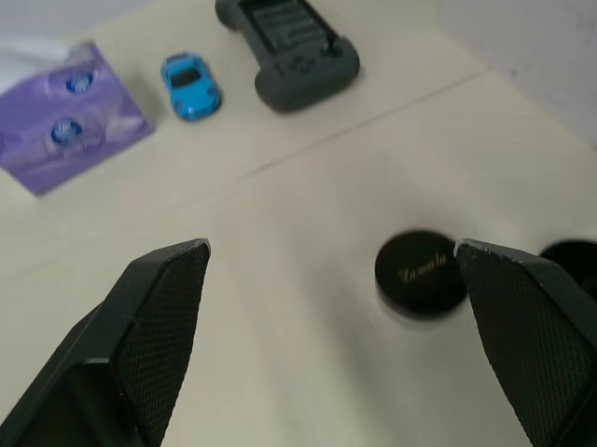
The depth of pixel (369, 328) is 0.209 metres.
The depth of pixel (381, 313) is 0.213 metres.
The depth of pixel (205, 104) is 0.346 metres.
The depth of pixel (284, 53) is 0.335 metres.
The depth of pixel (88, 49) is 0.351 metres.
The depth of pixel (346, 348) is 0.205 metres.
